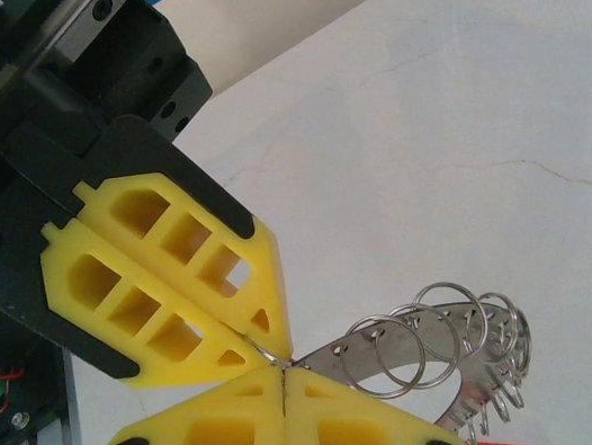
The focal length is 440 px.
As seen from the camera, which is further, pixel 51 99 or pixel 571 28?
pixel 571 28

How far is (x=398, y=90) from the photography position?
481mm

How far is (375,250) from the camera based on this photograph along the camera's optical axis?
0.35 metres

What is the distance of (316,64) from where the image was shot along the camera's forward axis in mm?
588

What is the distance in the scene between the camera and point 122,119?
0.10 metres

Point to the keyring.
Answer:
(431,331)

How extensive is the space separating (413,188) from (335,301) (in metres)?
0.12

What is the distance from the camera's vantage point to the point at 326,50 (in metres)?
0.60

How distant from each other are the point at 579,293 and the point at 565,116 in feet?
0.57

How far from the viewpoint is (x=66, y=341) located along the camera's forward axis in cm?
9.9

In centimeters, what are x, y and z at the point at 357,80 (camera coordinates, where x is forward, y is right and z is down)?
(52.5, 7.2, -16.7)

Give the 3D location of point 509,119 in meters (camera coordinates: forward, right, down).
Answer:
(0.394, 0.187, -0.090)

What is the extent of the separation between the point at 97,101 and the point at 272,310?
0.07 metres

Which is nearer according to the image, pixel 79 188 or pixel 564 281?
pixel 79 188

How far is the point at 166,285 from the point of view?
0.332ft

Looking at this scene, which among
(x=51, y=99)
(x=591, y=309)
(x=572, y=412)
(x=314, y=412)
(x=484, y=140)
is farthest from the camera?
(x=484, y=140)

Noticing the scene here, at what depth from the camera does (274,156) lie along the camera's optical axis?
48.3cm
